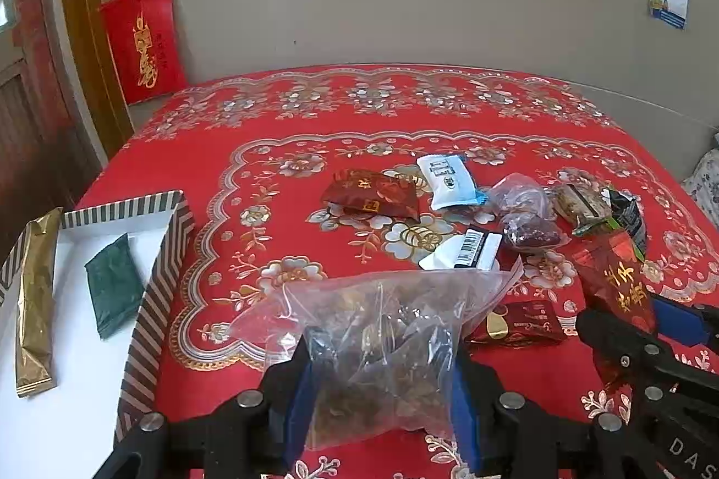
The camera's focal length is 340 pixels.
If you stood behind the lens, would the green packet at [112, 274] be on your right compared to the dark red packet at [360, 190]?
(A) yes
(B) no
(B)
With pixel x increasing to the right, is the striped box at [149, 334]'s x-coordinate minus the image centre's x negative or positive?
(A) negative
(B) positive
(A)
To get the striped box at [149, 334] out of the picture by the longest sideways route, do I slide it right or left?
(A) left
(B) right
(B)
If rows were numbered upward starting from the bottom edge, which of the dark red packet at [360, 190] or the green packet at [112, 274] would be in a higher-numbered row?
(A) the green packet
(B) the dark red packet
(B)
